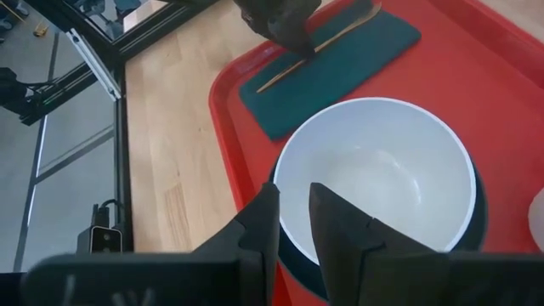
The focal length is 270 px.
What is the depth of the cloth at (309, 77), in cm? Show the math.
Real size ≈ 23.6 cm
Edges: (253, 116), (397, 18)
Size in pixels = sqrt((397 - 253)^2 + (116 - 18)^2) = 174 px
Distance = focal length * real size / size in pixels = 270 * 23.6 / 174 = 36.6 cm
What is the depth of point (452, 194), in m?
0.20
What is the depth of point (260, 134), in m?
0.38
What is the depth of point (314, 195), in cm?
9.9
